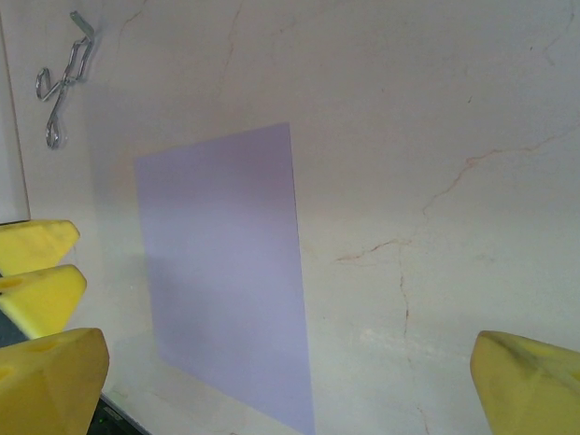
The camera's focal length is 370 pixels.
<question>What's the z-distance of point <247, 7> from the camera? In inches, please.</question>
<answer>approximately 8.6in</answer>
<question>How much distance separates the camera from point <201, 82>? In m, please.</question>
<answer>approximately 0.257m</answer>
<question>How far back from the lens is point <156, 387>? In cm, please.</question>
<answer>approximately 37.1cm</answer>
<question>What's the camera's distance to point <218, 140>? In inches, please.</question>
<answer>approximately 10.0in</answer>
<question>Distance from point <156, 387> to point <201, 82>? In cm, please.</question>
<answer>approximately 30.2cm</answer>
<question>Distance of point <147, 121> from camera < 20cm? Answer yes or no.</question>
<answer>no</answer>
